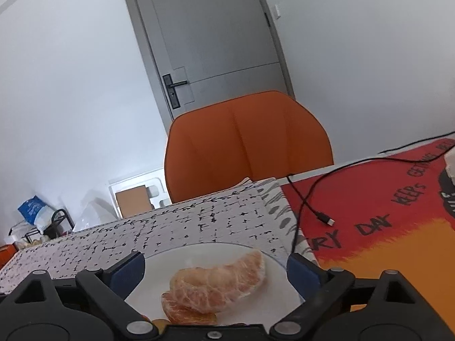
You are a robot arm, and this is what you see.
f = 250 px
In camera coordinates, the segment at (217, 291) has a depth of 19.9 centimeters.
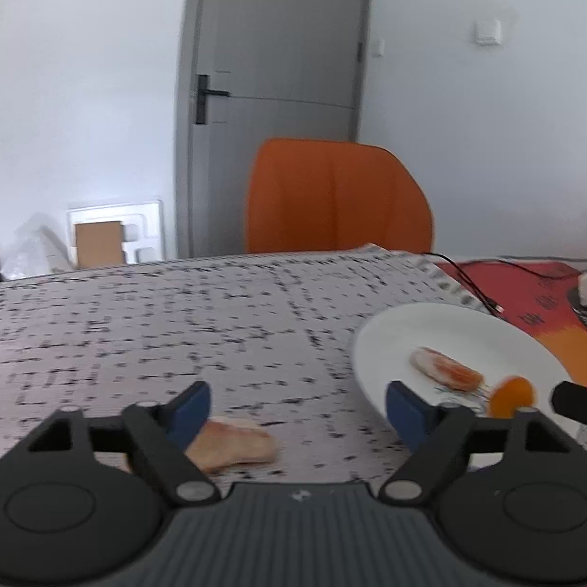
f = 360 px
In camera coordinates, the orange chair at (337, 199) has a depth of 78.9 centimeters.
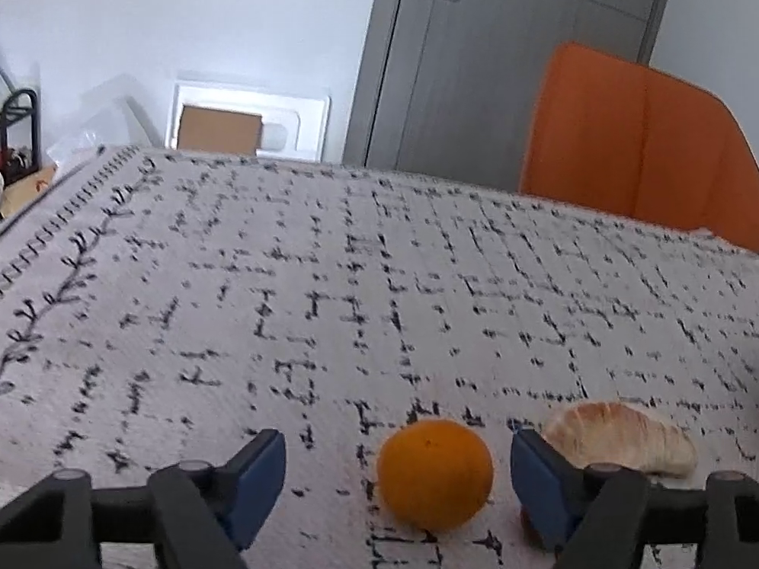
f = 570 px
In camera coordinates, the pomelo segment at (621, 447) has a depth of 21.7 centimeters.
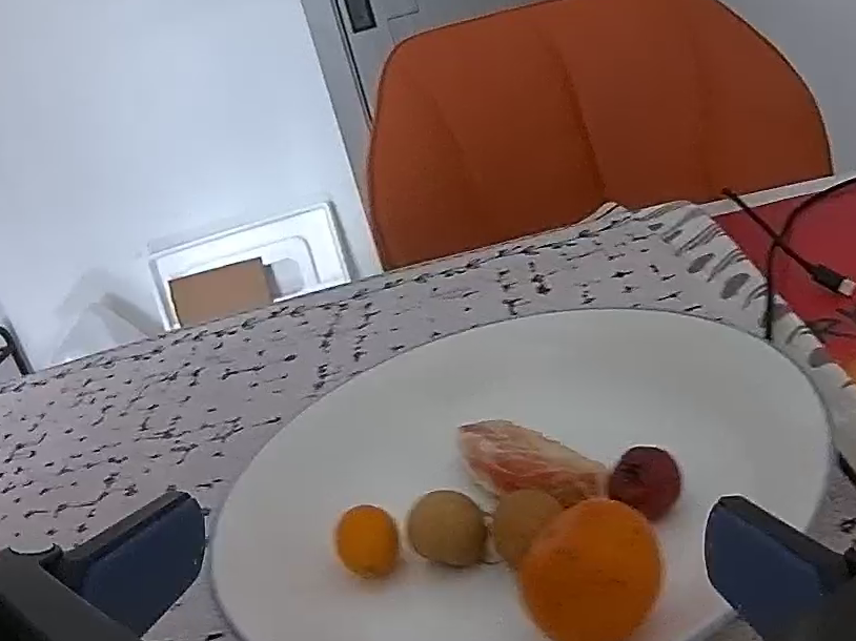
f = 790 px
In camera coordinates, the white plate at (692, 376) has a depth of 28.3 centimeters.
